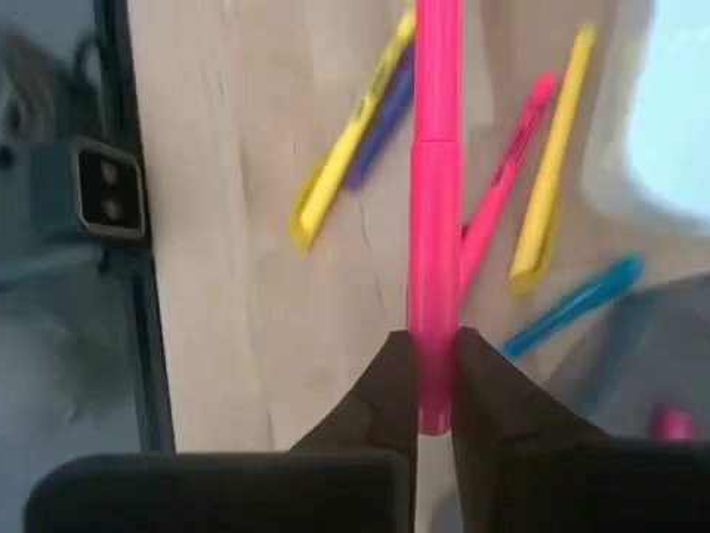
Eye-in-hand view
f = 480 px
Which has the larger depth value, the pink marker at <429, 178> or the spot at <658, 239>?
spot at <658, 239>
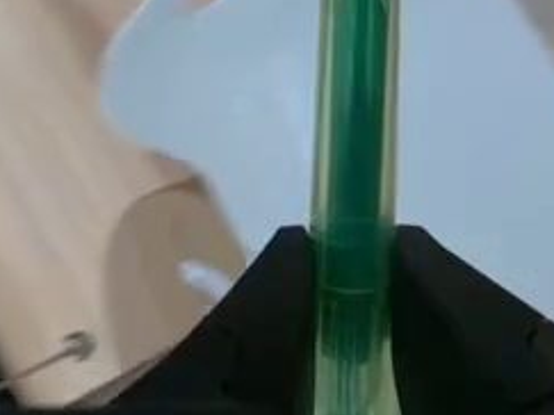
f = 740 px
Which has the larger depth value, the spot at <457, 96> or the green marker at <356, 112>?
spot at <457, 96>
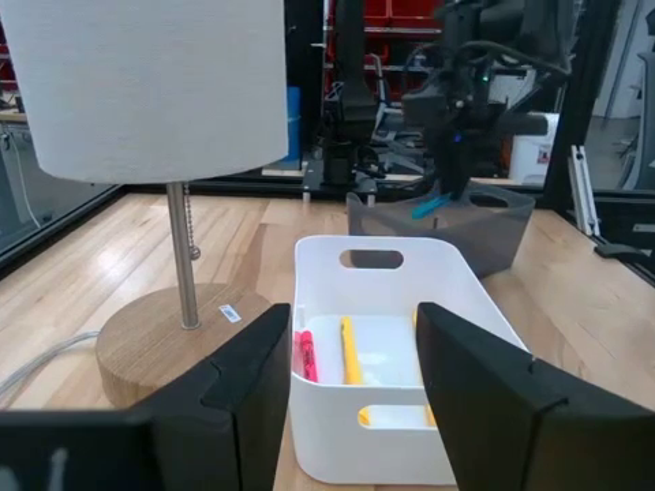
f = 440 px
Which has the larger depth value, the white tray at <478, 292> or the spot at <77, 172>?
white tray at <478, 292>
